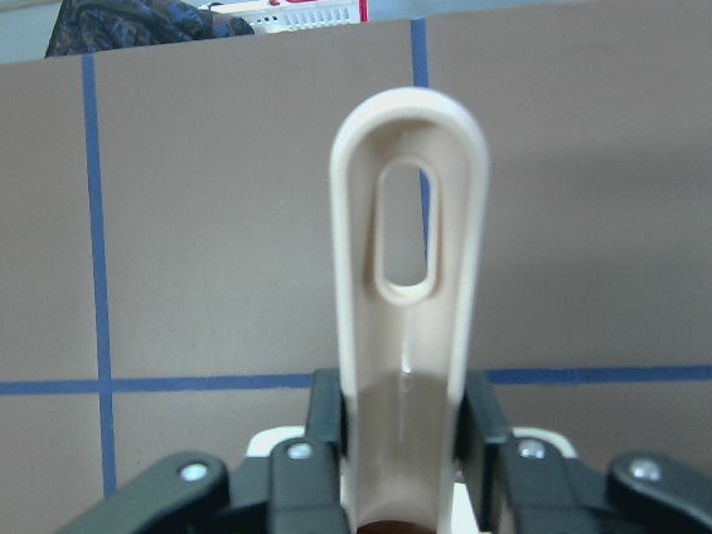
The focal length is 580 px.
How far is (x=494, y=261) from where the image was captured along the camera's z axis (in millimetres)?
354

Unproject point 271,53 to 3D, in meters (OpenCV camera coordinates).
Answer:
(-0.054, -0.136, 0.374)

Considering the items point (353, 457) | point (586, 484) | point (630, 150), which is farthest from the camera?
point (630, 150)

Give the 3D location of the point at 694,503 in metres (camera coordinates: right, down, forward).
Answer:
(0.055, 0.038, 0.093)

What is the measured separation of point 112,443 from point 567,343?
0.299 meters

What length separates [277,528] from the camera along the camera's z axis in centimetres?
8.4

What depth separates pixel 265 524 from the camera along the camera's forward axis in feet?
0.339

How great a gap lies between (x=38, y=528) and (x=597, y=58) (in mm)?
471

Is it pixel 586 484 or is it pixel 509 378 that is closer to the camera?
pixel 586 484

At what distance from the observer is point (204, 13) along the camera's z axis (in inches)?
36.32

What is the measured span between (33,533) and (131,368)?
134mm

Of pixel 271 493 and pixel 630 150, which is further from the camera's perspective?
pixel 630 150

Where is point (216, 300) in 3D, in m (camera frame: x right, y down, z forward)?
(-0.091, 0.022, 0.379)

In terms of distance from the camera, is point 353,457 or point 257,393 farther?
point 257,393

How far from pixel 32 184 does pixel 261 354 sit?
198mm

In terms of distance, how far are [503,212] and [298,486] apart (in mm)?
286

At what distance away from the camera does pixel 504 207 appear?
354 millimetres

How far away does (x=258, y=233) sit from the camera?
0.377 metres

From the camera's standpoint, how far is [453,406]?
140 millimetres

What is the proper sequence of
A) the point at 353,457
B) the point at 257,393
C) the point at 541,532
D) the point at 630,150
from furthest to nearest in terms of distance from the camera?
1. the point at 257,393
2. the point at 630,150
3. the point at 353,457
4. the point at 541,532

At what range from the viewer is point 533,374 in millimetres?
348

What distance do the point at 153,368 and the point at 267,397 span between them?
80 millimetres

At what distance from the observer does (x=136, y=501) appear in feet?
0.298
